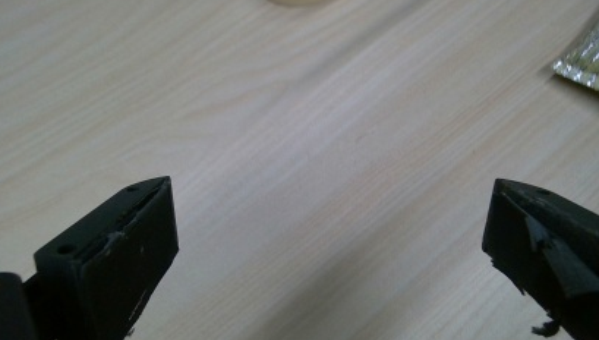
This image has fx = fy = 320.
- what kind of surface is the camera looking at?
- it's a pale surface with a light wood grain pattern.
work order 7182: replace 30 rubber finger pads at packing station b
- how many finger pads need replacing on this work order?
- the work order calls for 30 finger pads to be replaced.
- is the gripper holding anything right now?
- no, nothing
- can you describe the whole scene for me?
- two black gripper jaws are open over a light wood-grain surface, with nothing between them. a shiny silvery item with some yellowish color is cut off at the upper right edge, and a bit of a round-edged tan thing shows at the top. the rest of the surface looks clear.
- Give me the range from the camera to point (384, 147).
- approx. 180 millimetres
- In this picture, how far from the camera is the spot at (589, 57)?
- approx. 188 millimetres
